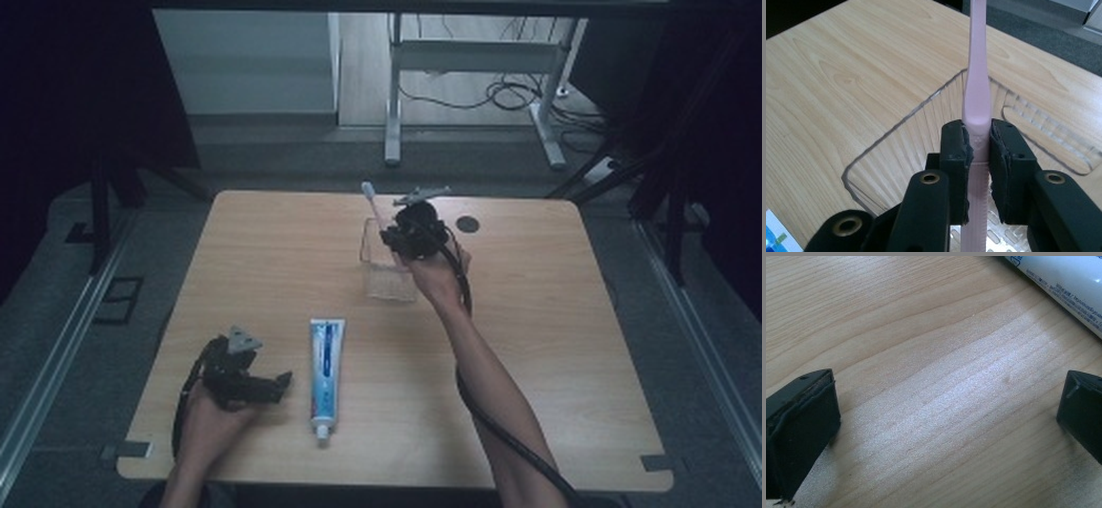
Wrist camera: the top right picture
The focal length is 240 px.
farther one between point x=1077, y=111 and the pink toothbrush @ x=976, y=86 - point x=1077, y=111
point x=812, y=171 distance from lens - 239 millimetres
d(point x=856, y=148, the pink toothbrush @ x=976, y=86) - 181 millimetres
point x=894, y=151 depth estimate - 130 millimetres
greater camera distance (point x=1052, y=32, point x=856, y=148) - point x=1052, y=32
